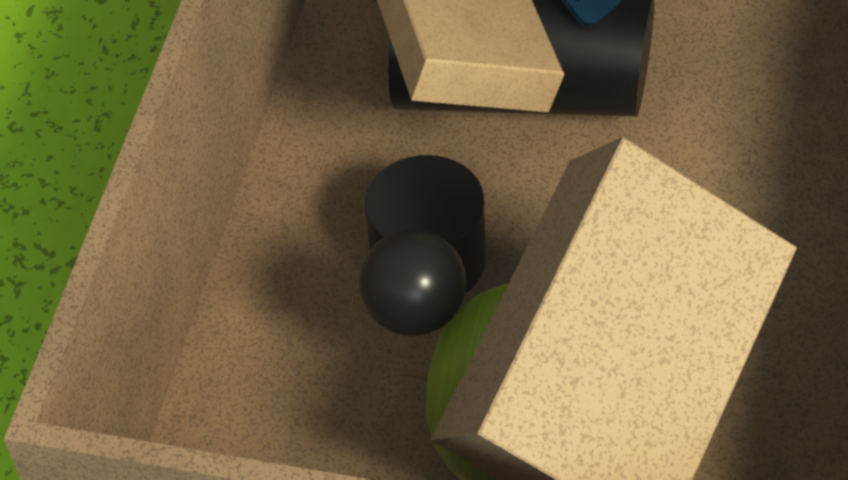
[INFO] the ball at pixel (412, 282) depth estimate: 0.693 m
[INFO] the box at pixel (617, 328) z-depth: 0.634 m
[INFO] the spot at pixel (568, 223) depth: 0.648 m
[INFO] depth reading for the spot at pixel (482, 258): 0.793 m
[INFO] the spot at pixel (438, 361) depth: 0.699 m
